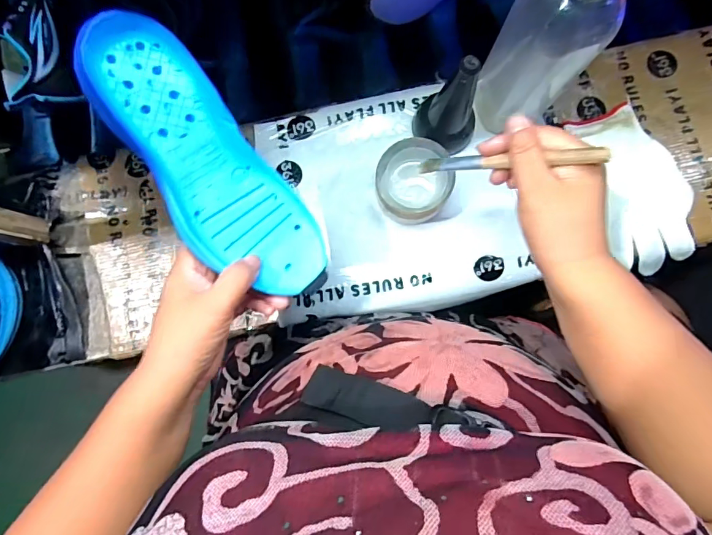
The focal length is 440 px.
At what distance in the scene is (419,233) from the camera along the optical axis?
503 millimetres

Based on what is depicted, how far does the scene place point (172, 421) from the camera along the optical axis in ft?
1.077

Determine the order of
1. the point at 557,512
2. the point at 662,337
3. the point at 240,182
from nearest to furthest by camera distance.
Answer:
the point at 557,512 < the point at 662,337 < the point at 240,182

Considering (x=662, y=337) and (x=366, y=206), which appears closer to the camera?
(x=662, y=337)

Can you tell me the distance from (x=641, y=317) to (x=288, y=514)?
0.823 ft

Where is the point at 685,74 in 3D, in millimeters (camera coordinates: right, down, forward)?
(389, -228, 506)

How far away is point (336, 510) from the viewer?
0.200 meters

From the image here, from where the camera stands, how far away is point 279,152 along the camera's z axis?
1.684ft

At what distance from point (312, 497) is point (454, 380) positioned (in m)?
0.144

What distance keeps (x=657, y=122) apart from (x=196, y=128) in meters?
0.509

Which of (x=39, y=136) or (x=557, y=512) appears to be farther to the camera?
(x=39, y=136)

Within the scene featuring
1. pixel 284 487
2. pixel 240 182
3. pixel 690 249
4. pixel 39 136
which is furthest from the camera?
pixel 39 136

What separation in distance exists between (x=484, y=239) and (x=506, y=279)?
51 millimetres

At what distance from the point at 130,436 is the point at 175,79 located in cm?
25.9

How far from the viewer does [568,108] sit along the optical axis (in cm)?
51.0

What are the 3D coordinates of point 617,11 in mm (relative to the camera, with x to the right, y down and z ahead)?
(196, -192, 322)

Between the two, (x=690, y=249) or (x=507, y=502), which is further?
(x=690, y=249)

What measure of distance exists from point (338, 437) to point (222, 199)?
0.673ft

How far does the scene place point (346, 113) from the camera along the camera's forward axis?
0.514 m

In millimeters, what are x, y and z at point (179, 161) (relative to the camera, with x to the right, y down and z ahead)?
(-132, -80, 326)

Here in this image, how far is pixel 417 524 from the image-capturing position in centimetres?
18.8

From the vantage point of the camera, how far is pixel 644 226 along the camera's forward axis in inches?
19.26

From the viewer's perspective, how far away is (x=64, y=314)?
0.507m
